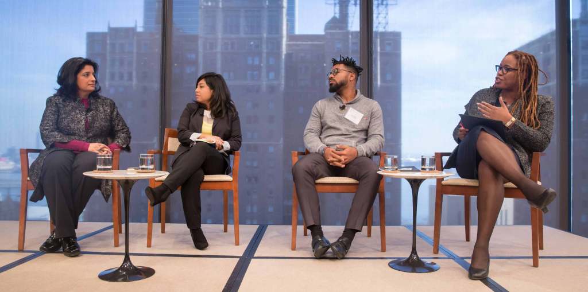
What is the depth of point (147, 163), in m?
2.203
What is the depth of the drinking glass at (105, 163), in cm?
218.6
